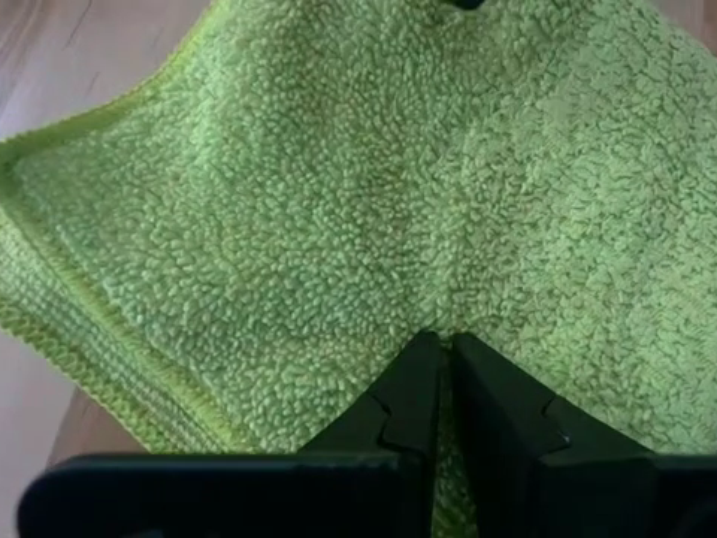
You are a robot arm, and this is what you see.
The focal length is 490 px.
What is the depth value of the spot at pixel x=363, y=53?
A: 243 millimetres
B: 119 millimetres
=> B
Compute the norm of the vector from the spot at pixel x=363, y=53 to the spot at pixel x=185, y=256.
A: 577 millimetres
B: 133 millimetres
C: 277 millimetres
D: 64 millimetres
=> D
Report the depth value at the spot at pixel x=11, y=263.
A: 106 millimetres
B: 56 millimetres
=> A
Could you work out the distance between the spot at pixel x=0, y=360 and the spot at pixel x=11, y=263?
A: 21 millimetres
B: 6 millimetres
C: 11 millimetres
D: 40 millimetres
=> A
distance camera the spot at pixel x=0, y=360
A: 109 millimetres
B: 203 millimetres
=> A
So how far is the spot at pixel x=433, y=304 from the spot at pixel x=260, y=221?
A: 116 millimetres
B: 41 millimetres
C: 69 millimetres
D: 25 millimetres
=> B
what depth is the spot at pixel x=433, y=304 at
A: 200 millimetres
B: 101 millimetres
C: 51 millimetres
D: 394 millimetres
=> B
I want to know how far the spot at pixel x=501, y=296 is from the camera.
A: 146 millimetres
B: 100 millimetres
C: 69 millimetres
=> B
